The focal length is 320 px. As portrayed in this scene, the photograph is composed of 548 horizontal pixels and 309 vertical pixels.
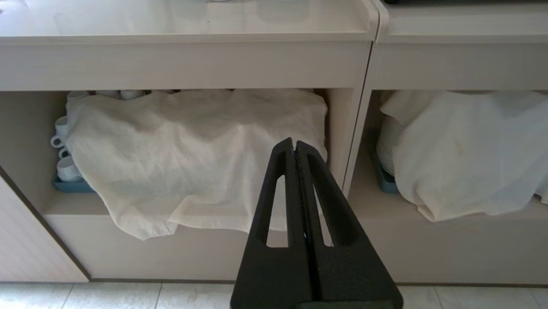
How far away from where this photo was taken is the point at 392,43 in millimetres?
532

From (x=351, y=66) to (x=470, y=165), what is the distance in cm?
47.4

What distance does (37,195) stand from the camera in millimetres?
837

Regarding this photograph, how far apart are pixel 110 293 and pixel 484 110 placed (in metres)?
1.236

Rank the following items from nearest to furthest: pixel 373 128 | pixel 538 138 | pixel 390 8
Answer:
pixel 390 8
pixel 538 138
pixel 373 128

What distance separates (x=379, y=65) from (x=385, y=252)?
23.93 inches

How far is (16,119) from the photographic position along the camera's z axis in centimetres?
77.4

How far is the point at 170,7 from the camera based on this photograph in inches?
24.52

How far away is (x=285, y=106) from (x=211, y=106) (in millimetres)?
199

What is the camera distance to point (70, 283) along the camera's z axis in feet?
3.557

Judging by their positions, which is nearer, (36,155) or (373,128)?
(36,155)

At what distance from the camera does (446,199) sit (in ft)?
2.747

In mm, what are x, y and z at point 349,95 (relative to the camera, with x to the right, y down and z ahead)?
(148, -114, 623)

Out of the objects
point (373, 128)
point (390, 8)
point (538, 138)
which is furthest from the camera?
point (373, 128)

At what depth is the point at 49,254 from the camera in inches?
37.24

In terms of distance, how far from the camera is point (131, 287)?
1.075 metres

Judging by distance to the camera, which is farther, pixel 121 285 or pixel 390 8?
pixel 121 285

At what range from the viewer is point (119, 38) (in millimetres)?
523

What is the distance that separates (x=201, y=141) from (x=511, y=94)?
28.62 inches

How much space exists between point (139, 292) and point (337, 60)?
3.261ft

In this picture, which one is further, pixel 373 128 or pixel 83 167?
pixel 373 128

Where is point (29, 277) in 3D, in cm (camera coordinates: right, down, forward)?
(-84.0, 42.3, 105.2)

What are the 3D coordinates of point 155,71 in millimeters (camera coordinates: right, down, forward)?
(-210, -147, 562)
